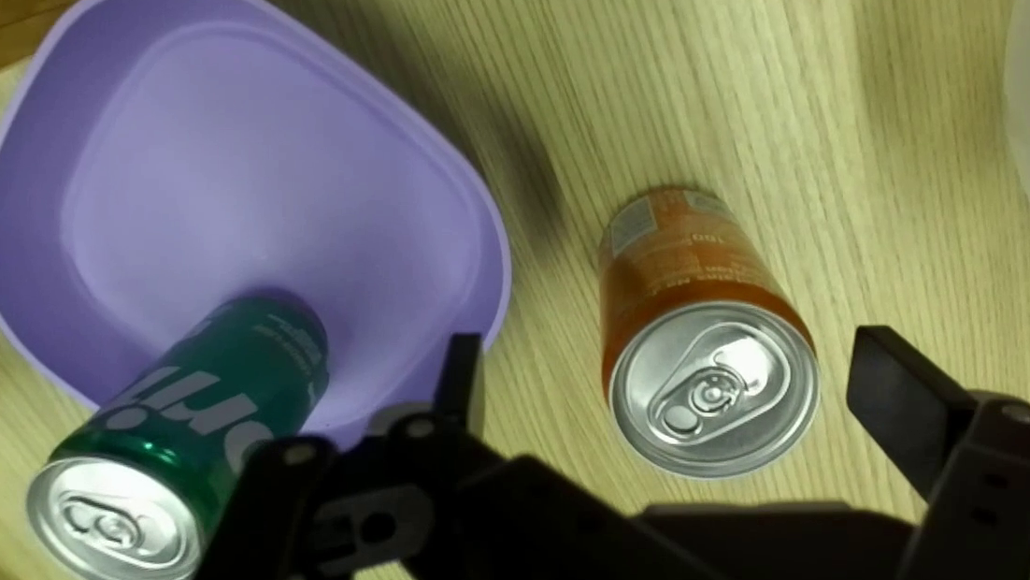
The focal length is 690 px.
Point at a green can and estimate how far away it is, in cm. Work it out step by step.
Position in the image: (215, 399)
Edge pixels: (78, 572), (285, 293)
Apparent size = sqrt((285 - 78)^2 + (572 - 293)^2) = 347 px
Real size ≈ 12.2 cm
Distance = focal length * real size / apparent size = 690 * 12.2 / 347 = 24.3 cm
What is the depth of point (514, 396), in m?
0.301
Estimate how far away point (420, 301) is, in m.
0.286
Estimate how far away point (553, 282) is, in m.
0.279
